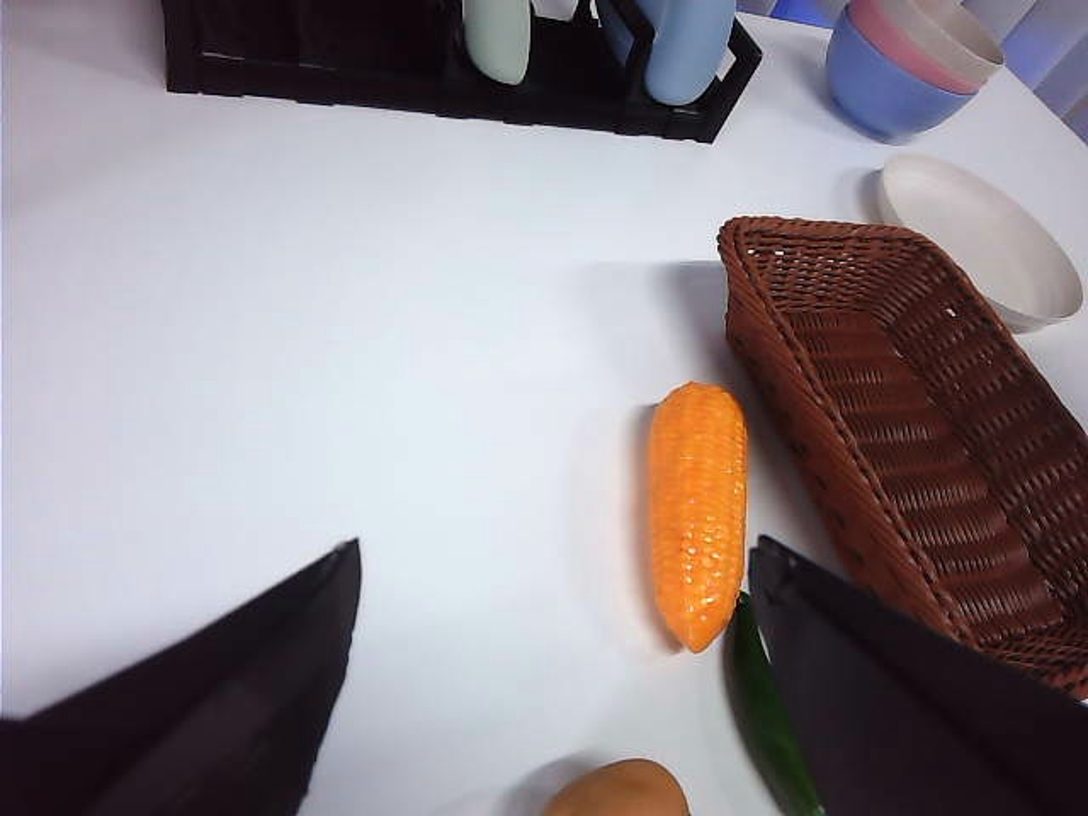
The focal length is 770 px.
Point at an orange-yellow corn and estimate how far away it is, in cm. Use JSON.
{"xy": [697, 432], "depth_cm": 37.1}
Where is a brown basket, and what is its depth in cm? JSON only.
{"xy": [942, 458], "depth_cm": 46.8}
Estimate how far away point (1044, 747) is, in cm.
6.5
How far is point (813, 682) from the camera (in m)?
0.107
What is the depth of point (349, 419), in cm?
36.2
